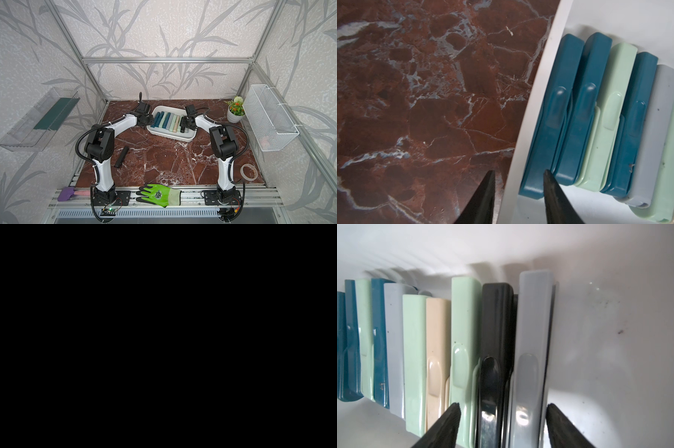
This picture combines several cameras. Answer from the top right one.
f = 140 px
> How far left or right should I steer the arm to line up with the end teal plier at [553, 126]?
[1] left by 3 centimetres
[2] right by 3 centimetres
[2] right by 3 centimetres
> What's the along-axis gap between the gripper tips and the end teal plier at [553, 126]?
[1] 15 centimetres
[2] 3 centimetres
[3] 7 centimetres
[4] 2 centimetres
[2] 3 centimetres
